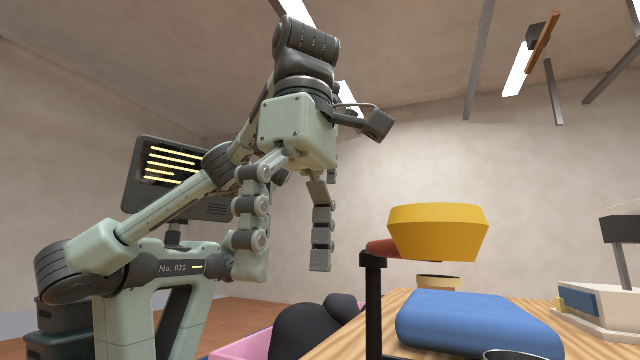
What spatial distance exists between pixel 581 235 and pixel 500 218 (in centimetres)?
101.8

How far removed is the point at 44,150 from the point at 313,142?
6265 millimetres

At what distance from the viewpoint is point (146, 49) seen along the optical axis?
428.2 cm

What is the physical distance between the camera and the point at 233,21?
368.2cm

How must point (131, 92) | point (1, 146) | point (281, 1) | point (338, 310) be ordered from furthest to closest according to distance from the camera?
point (131, 92)
point (1, 146)
point (281, 1)
point (338, 310)

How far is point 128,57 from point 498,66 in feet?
19.887

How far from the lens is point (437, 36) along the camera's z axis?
379.4cm

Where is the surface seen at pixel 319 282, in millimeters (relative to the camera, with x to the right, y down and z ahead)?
(-10, 2027, 5332)

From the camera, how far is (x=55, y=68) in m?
4.693

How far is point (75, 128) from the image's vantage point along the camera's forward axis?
16.088ft

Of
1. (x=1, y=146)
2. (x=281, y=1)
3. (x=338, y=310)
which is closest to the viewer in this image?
(x=338, y=310)

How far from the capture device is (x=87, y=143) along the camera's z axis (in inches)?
199.23

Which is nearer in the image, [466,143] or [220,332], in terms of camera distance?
[220,332]

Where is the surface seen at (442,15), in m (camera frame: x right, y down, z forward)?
(1.571, -2.110, 3.459)

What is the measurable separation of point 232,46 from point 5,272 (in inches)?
187.87

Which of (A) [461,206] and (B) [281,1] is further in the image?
(B) [281,1]

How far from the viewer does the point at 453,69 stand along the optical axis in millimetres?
4452

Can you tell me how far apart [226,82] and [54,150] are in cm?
311.7

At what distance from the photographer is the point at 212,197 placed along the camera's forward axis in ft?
2.361

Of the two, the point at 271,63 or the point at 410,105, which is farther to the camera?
the point at 410,105

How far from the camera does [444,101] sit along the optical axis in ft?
17.249

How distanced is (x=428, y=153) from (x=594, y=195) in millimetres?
2430

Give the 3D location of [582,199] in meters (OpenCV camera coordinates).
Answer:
(3.965, 0.295, 4.073)
